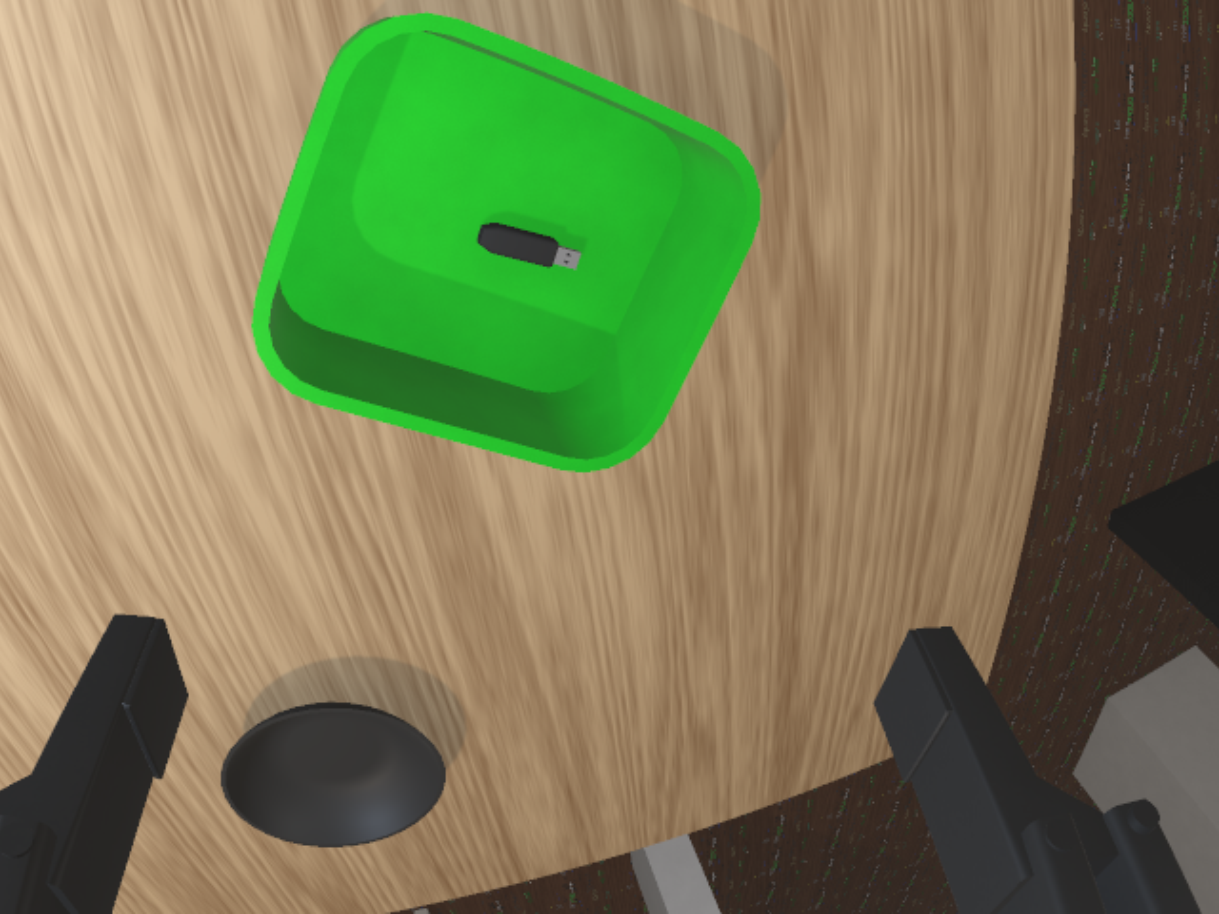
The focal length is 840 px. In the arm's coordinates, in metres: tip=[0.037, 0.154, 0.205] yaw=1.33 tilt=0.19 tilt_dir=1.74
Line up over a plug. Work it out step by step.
Plug: pixel (526, 246)
Where the gripper would land: (393, 210)
Error right in the image: about 0.057 m
Error up in the image: about -0.015 m
Image right, in the arm's axes = (cos(yaw), sin(yaw)) = (cos(1.33), sin(1.33)) = (0.238, 0.971)
Image up, in the arm's axes = (-sin(yaw), cos(yaw)) = (-0.971, 0.238)
Move = error right * image right + error up * image up = 0.057 * (0.238, 0.971) + (-0.015) * (-0.971, 0.238) = (0.028, 0.052) m
New position = tip + move = (0.037, 0.154) + (0.028, 0.052) = (0.065, 0.206) m
Distance to move = sqrt(0.028^2 + 0.052^2) = 0.059 m
Lined up to begin with (within 0.02 m)? 0.059 >= 0.02, so no
